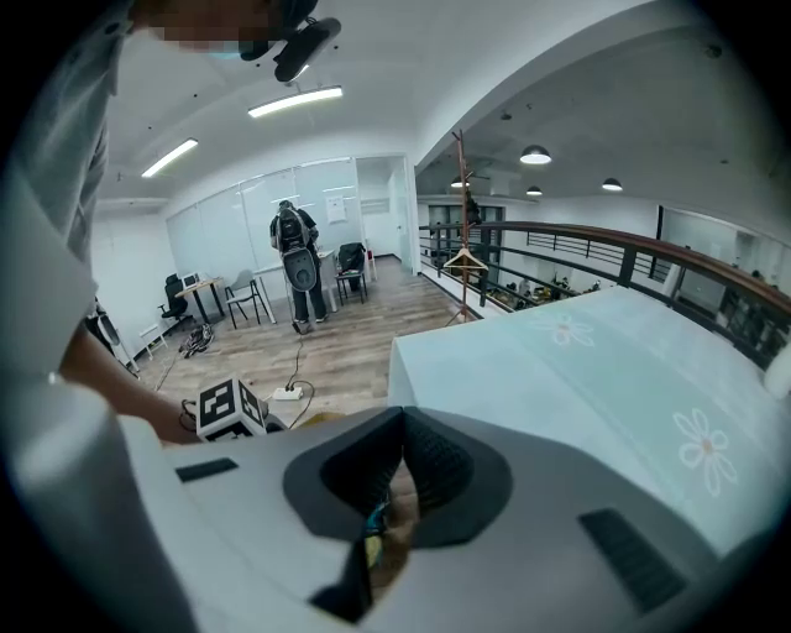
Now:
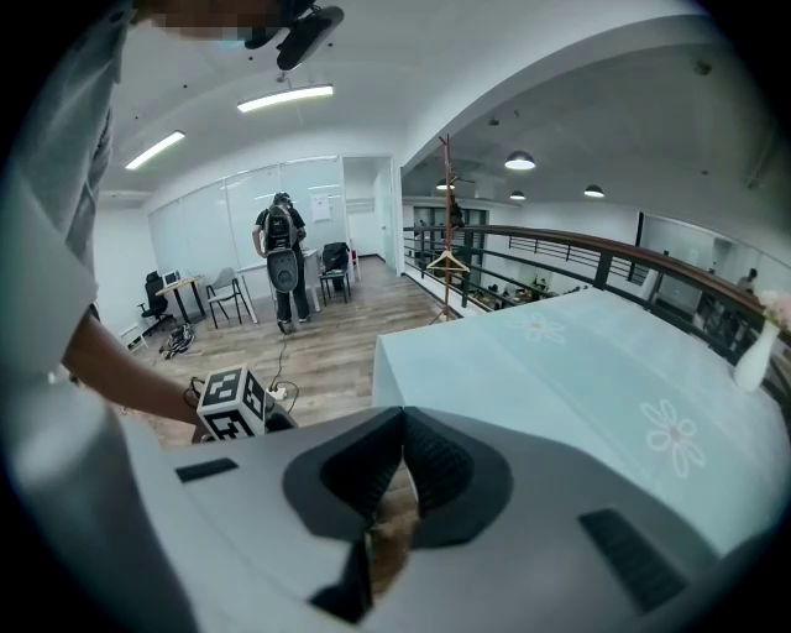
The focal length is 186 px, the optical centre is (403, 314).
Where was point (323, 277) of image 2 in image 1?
[339, 278]
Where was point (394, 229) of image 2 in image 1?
[410, 228]
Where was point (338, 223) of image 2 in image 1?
[353, 223]
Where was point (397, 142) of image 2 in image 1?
[409, 141]
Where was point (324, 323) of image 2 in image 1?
[341, 323]
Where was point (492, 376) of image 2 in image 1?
[516, 382]
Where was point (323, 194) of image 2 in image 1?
[337, 196]
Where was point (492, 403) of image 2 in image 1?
[516, 413]
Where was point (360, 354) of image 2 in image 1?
[376, 354]
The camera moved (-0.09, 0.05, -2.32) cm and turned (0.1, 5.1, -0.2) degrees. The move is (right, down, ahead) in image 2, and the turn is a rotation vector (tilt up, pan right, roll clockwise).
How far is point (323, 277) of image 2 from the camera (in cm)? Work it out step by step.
Match in image 1: (339, 278)
Lens distortion: small
With the camera's turn undone = (339, 278) rotated by (-0.1, -5.1, 0.2) degrees = (320, 277)
Shift in x = 320 - 323 = -3 px, too small to triangulate
Estimated depth ~ 237.7 cm
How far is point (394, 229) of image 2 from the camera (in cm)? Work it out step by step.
Match in image 1: (410, 228)
Lens distortion: small
With the camera's turn undone = (410, 228) rotated by (-0.1, -5.1, 0.2) degrees = (394, 228)
Shift in y = 228 - 229 = -1 px, too small to triangulate
Estimated depth ~ 342.7 cm
